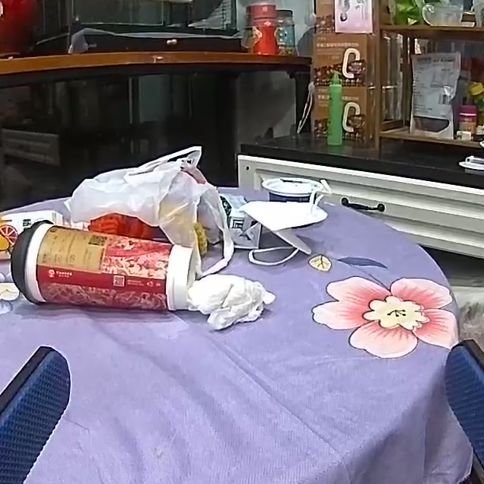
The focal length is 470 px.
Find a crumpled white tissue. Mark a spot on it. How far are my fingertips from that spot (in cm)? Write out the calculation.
Where the fingertips would meet: pixel (256, 336), depth ≈ 13.1 cm
Crumpled white tissue: pixel (234, 302), depth ≈ 42.4 cm
Forward = object depth - fingertip depth = 42.4 - 13.1 = 29.3 cm
Right of the fingertips ≈ -2.1 cm
Down from the fingertips ≈ 4.6 cm
Total distance = sqrt(forward^2 + right^2 + down^2) = sqrt(29.3^2 + (-2.1)^2 + 4.6^2) = 29.7 cm
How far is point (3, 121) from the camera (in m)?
2.282
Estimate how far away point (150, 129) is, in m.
1.893
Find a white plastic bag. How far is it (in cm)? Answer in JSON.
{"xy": [150, 195], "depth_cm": 50.2}
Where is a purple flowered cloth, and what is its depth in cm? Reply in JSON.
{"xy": [180, 428], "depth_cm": 29.2}
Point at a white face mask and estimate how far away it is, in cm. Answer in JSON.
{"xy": [283, 218], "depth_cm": 56.1}
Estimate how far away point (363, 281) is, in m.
0.514
